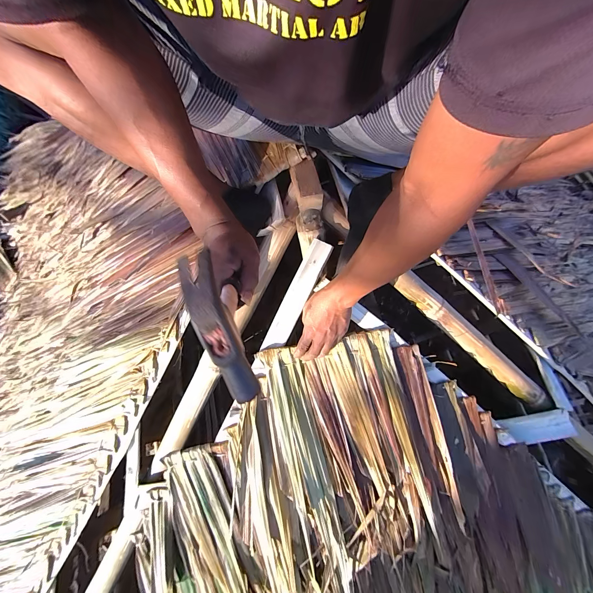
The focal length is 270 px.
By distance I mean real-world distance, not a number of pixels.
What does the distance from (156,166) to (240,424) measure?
485 millimetres

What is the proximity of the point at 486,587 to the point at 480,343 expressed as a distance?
1.908 feet

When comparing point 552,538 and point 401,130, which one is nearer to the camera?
point 401,130

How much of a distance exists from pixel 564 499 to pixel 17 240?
93.08 inches

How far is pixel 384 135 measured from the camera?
0.371 metres

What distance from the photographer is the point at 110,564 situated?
0.715m

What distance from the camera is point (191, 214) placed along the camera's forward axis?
1.139 ft

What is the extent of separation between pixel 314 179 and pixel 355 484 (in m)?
0.594

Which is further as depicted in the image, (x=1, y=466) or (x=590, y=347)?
(x=1, y=466)

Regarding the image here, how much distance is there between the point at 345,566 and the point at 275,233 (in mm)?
704

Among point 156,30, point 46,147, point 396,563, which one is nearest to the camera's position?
point 156,30

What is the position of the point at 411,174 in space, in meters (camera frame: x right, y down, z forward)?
(0.103, -0.110, 0.247)

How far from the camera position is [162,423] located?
0.668m

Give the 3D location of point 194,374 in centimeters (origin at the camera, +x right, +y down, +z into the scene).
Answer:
(-23.7, 18.1, 63.7)

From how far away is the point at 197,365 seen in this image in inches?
24.95

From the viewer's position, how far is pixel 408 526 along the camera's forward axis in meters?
0.581

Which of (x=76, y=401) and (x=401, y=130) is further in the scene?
(x=76, y=401)

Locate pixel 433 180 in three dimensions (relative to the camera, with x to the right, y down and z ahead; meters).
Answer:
(0.110, -0.093, 0.220)

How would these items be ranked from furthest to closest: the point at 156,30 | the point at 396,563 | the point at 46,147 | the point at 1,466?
the point at 46,147, the point at 1,466, the point at 396,563, the point at 156,30

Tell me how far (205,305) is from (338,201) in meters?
0.439

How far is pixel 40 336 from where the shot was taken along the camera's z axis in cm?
96.5

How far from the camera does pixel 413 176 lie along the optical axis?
0.799 ft

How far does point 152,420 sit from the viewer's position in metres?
0.671
